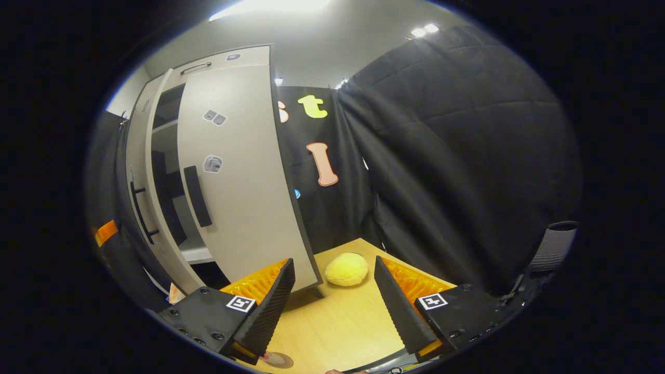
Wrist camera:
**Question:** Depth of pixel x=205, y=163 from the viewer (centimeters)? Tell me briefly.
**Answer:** The scene depth at pixel x=205, y=163 is 26.9 centimetres.

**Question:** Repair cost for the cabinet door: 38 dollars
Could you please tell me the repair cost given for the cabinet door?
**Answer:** 38 dollars

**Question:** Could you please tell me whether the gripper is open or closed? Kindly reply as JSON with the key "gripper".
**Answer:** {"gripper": "open"}

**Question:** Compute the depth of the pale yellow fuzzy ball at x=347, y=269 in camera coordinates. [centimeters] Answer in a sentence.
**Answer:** The pale yellow fuzzy ball at x=347, y=269 sits 61.1 centimetres from the camera.

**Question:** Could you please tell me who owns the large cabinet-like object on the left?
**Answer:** I'm sorry, but I can't tell from the photo who owns it.

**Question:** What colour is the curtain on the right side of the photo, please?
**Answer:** It is black.

